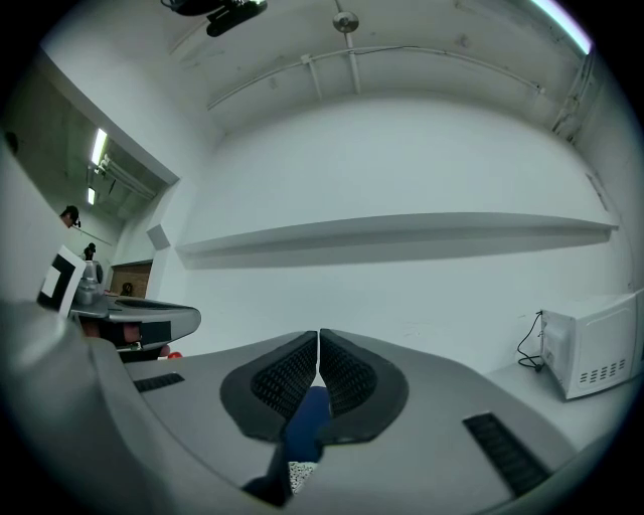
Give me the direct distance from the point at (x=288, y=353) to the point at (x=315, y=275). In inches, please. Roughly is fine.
29
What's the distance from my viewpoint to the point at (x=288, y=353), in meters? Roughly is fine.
0.07
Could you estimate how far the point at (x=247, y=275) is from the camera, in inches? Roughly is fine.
35
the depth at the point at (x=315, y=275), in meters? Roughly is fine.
0.80
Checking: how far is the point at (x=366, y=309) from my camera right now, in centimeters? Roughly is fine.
68
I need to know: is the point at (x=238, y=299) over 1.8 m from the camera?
no
